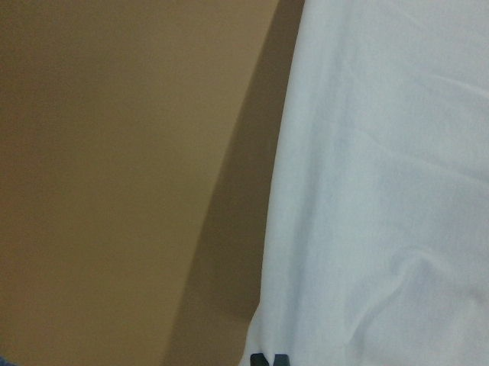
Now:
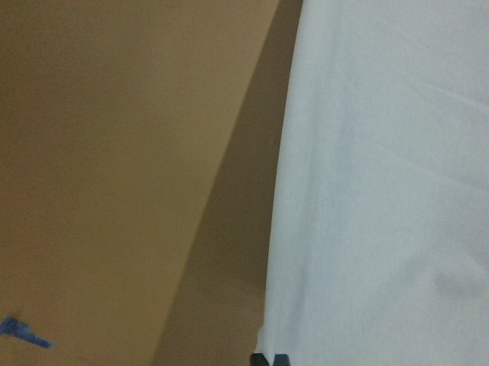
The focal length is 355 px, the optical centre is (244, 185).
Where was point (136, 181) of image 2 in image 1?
[119, 189]
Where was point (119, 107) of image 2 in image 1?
[101, 106]
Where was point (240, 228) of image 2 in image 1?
[234, 241]
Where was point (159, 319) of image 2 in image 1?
[143, 342]
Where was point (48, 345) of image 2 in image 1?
out of view
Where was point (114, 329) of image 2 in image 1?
[94, 352]
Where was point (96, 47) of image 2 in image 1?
[76, 40]
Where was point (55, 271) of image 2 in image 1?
[28, 288]
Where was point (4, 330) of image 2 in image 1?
out of view
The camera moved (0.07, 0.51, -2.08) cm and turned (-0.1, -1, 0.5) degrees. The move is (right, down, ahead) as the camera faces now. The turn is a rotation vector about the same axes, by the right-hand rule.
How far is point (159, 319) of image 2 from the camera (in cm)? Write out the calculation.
Match in image 1: (143, 342)
Lens distortion: small
With the camera's turn undone = (143, 342) rotated by (0.1, 1, -0.5) degrees = (151, 341)
Disparity in y = 341 - 319 = 22 px
Pixels from centre = 341 - 185 = 156 px
Depth = (focal length · move down - pixels from centre · move ahead) / disparity = (355 · 0.51 - 156 · (-2.08)) / 22 = (181.05 - (-324.48)) / 22 = 505.53 / 22 = 23.0 cm
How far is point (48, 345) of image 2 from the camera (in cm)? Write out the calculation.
Match in image 1: out of view, so can't triangulate
Estimated depth ≈ 22.5 cm
